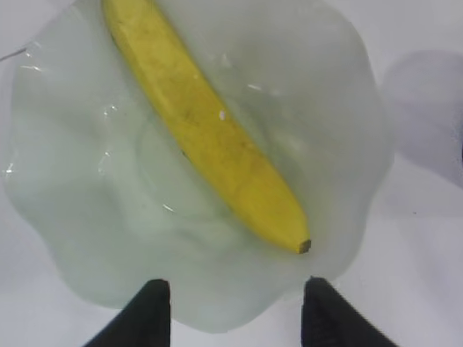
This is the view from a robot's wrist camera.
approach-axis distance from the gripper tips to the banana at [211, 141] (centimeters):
15.5
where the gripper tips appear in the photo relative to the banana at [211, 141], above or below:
below
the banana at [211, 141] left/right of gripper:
left
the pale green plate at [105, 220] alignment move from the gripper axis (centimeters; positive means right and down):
[-8.1, 4.0]
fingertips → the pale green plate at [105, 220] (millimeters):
175
